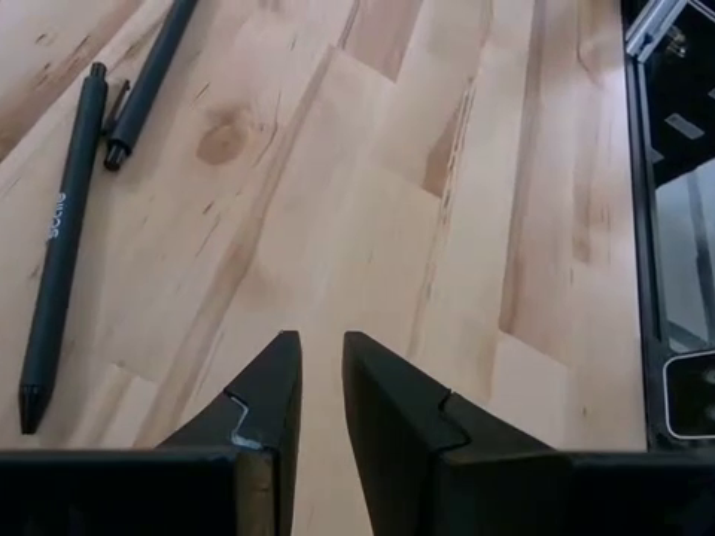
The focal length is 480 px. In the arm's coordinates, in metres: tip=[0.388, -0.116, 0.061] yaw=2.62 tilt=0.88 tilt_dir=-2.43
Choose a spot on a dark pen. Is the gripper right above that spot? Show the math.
Dark pen: pixel (39, 371)
Where the gripper would land: (239, 413)
Offset right in the picture: about -0.067 m
Offset up in the picture: about 0.008 m
Picture right, in the arm's axes = (cos(yaw), sin(yaw)) = (cos(2.62), sin(2.62)) = (-0.867, 0.498)
Picture up, in the arm's axes = (-sin(yaw), cos(yaw)) = (-0.498, -0.867)
Move = offset right * picture right + offset up * picture up = -0.067 * (-0.867, 0.498) + 0.008 * (-0.498, -0.867) = (0.054, -0.040) m
New position = tip + move = (0.388, -0.116) + (0.054, -0.040) = (0.442, -0.156) m
Length of the move = sqrt(0.054^2 + (-0.040)^2) = 0.067 m
Lined up (within 0.02 m)? 0.067 >= 0.02, so no
